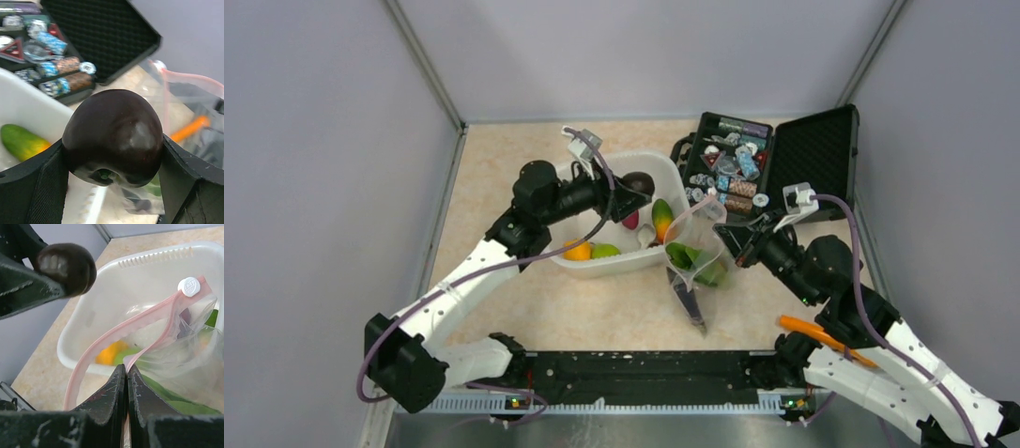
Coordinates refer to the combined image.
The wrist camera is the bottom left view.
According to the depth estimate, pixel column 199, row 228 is 0.68 m from the camera.
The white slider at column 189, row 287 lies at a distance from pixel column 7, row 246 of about 0.22 m.
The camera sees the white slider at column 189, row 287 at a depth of 0.16 m.
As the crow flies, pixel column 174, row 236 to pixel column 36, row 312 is 0.56 m.
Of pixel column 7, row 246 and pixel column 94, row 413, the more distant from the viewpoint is pixel column 7, row 246.
